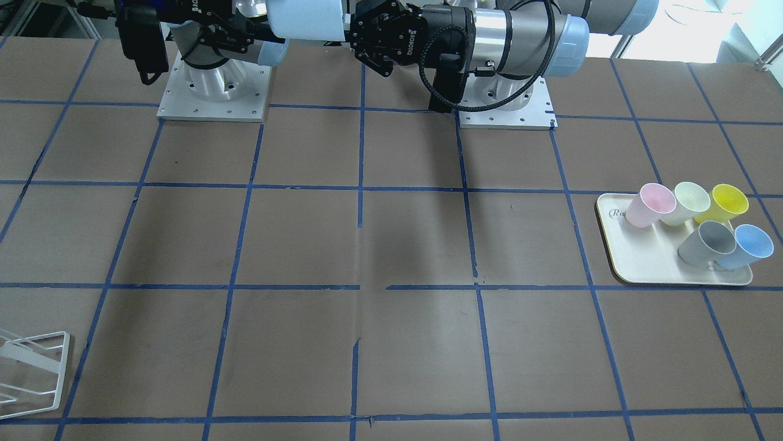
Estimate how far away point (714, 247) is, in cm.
86.4
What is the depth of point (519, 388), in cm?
77.1
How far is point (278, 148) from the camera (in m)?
1.018
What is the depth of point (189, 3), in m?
0.479
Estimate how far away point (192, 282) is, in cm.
83.8
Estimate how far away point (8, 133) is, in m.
0.997
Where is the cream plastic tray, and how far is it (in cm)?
(651, 254), 91.4 cm
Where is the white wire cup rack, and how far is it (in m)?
(31, 370), 0.733 m
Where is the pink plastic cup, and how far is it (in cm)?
(653, 200), 93.6 cm
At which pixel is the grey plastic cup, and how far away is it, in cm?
(711, 241), 88.8 cm
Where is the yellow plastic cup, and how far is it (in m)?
(725, 202), 0.931 m
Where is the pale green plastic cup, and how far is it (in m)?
(691, 198), 0.932 m
